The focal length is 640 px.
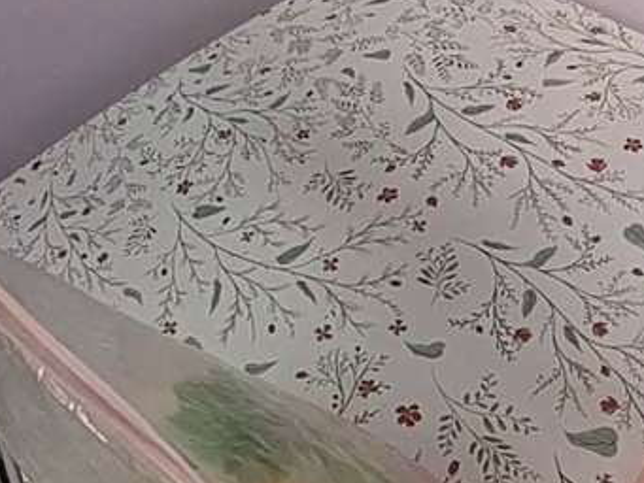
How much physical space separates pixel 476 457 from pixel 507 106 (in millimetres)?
326

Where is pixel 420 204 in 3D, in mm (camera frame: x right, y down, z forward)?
(79, -30, 517)

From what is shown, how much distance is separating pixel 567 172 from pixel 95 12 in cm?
59.0

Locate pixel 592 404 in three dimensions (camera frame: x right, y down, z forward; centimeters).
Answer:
(16.9, 10.1, 37.0)

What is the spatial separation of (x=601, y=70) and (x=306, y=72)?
1.012 ft

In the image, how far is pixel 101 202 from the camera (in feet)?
2.12

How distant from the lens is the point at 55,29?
0.72 meters

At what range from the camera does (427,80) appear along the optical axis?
0.62m

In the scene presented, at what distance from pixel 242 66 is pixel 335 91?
145 mm

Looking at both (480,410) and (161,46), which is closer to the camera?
(480,410)

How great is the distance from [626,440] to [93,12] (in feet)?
2.42

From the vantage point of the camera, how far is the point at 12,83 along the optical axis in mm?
727

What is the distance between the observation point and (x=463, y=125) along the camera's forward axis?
56.2 centimetres

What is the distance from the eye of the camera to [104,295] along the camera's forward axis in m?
0.56

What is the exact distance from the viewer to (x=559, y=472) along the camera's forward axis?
13.76 inches

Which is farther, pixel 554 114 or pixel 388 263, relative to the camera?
pixel 554 114

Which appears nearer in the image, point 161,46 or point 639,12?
point 639,12

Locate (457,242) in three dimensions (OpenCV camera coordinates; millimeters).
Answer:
(103, 1, 482)

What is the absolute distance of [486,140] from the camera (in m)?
0.54

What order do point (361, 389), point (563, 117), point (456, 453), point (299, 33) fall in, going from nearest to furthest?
point (456, 453), point (361, 389), point (563, 117), point (299, 33)

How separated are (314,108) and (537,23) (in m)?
0.25

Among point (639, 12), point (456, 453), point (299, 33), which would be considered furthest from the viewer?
point (299, 33)

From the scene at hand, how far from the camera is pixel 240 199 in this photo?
58.4 cm
